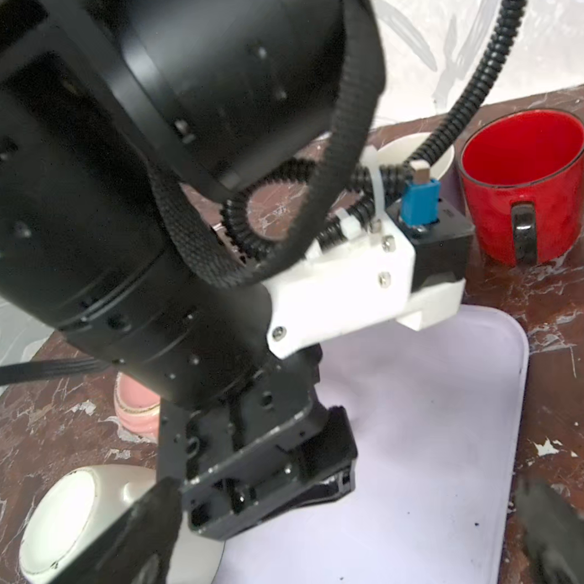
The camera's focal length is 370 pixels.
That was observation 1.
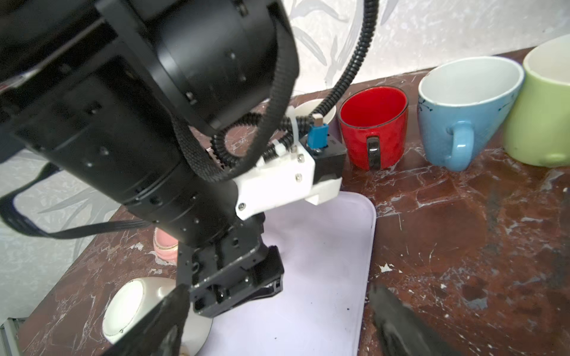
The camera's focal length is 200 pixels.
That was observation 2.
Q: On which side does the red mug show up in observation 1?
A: right
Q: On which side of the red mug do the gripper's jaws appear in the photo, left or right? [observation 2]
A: left
